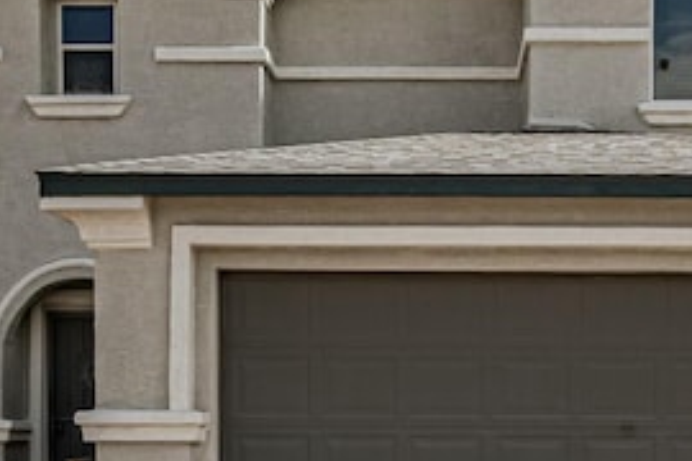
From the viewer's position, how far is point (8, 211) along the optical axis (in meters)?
12.8

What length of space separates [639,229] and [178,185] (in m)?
3.66

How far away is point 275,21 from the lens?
1328 centimetres

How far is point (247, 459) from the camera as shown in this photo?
9.31 m

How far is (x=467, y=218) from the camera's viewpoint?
29.6 feet

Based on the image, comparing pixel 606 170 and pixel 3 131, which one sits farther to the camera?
pixel 3 131

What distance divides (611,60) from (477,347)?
4503 millimetres

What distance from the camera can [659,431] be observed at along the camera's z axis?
8978mm

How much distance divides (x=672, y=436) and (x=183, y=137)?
636cm

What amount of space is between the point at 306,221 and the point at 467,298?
1473 mm

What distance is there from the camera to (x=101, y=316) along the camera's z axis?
9.23 meters

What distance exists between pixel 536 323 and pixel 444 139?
2.51m

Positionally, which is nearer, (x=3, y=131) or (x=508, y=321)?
(x=508, y=321)

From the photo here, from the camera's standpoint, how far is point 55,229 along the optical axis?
12.7m

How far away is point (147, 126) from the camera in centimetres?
1268

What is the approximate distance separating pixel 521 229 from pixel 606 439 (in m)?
1.89

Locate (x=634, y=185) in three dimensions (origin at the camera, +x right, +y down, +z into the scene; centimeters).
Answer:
(223, -35, 855)

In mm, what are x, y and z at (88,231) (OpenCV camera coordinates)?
(-2030, 21, 9248)

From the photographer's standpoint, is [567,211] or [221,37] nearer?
[567,211]

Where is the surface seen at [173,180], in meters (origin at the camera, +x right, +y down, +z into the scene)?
(-1.33, -0.38, 8.96)

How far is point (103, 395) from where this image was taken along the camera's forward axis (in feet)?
30.2
